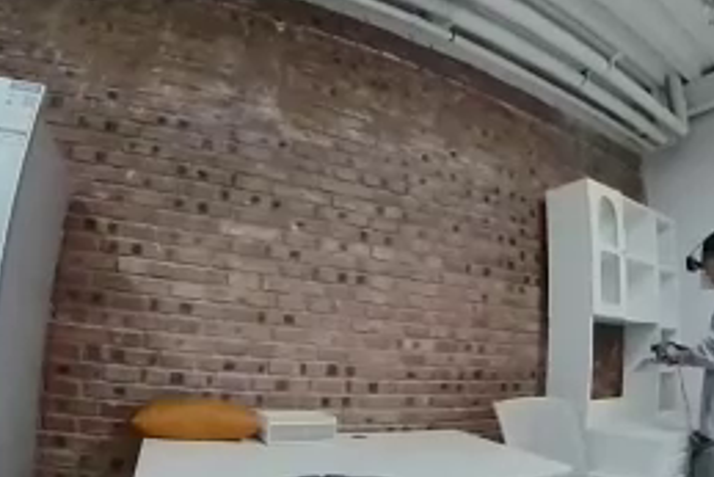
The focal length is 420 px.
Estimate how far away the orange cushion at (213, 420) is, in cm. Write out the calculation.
Physical span ~ 36.6 cm
Edges: (133, 420), (257, 420)
Apparent span = 257 - 133 = 124 px
Depth = focal length * physical span / apparent span = 420 * 36.6 / 124 = 124.0 cm
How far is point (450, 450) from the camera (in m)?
1.346
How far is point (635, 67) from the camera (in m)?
2.360
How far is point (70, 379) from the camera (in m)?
1.184
